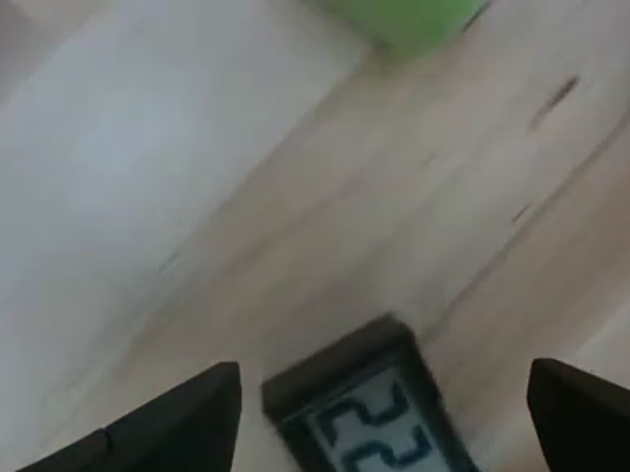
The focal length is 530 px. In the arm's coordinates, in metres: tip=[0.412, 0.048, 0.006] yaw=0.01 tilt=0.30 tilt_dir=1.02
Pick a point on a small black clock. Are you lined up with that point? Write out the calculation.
Small black clock: pixel (390, 467)
Where the gripper would land: (386, 377)
Error right in the image ≈ 0.001 m
Error up in the image ≈ -0.021 m
Image right, in the arm's axes = (cos(yaw), sin(yaw)) = (cos(0.01), sin(0.01)) = (1.000, 0.010)
Image up, in the arm's axes = (-sin(yaw), cos(yaw)) = (-0.010, 1.000)
Move = error right × image right + error up × image up = 0.001 × (1.000, 0.010) + (-0.021) × (-0.010, 1.000) = (0.001, -0.021) m
Goal = tip + move = (0.412, 0.048) + (0.001, -0.021) = (0.413, 0.027) m
Length of the move = √(0.001² + (-0.021)²) = 0.021 m
Lined up (within 0.02 m)? 0.021 ≥ 0.02, so no
